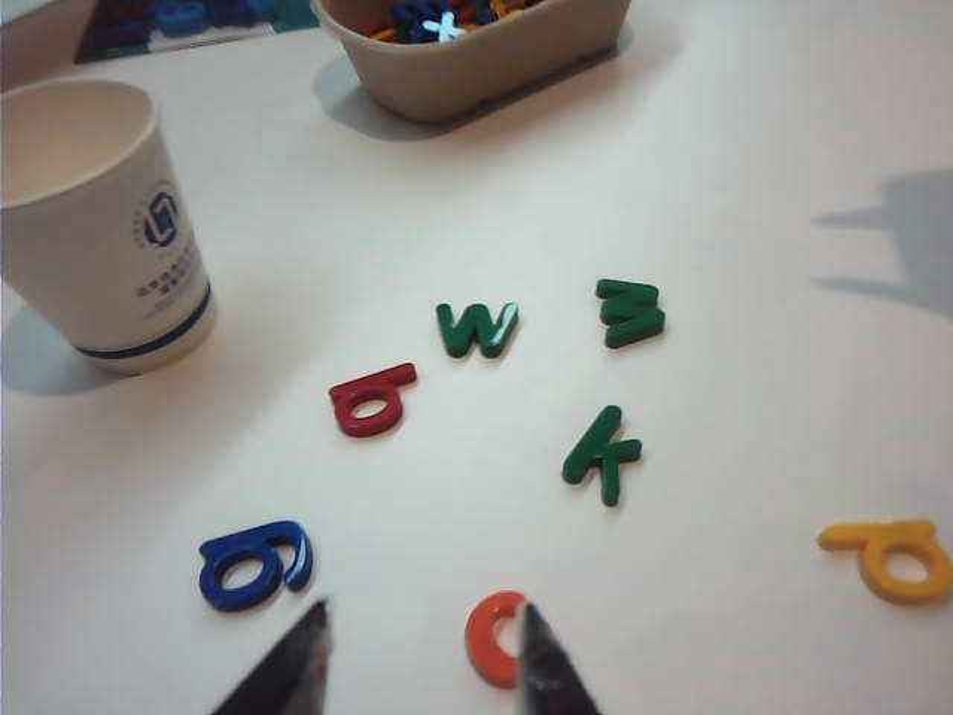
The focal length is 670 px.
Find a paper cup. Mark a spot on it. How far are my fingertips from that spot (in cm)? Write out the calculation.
Where the fingertips would meet: pixel (423, 630), depth ≈ 9.5 cm
Paper cup: pixel (100, 252), depth ≈ 21.2 cm
Ahead = object depth − fingertip depth = 21.2 − 9.5 = 11.7 cm
Right of the fingertips ≈ -11.2 cm
Down from the fingertips ≈ -7.1 cm
Straight-line distance = √(ahead² + right² + down²) = √(11.7² + (-11.2)² + (-7.1)²) = 17.7 cm
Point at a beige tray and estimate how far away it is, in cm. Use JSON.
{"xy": [435, 81], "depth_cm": 33.3}
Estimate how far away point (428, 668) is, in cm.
18.5
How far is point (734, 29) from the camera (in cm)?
40.9
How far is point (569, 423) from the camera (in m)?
0.233
